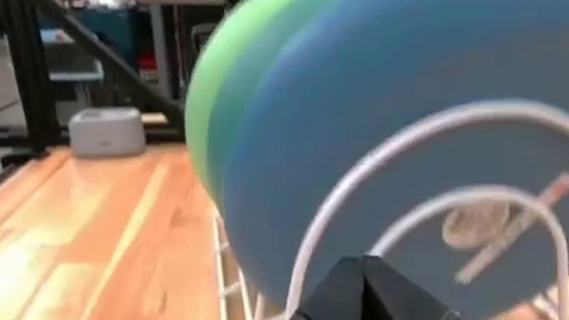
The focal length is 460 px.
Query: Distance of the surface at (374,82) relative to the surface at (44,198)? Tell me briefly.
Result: It comes to 51.0 centimeters.
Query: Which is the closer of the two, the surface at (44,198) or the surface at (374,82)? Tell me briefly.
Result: The surface at (374,82) is nearer.
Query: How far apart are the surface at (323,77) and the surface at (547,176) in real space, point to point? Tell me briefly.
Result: Somewhere around 11.4 centimeters.
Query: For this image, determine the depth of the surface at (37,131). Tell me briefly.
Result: Somewhere near 72.3 centimeters.
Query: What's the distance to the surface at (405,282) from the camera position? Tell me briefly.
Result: Depth: 8.3 centimeters.
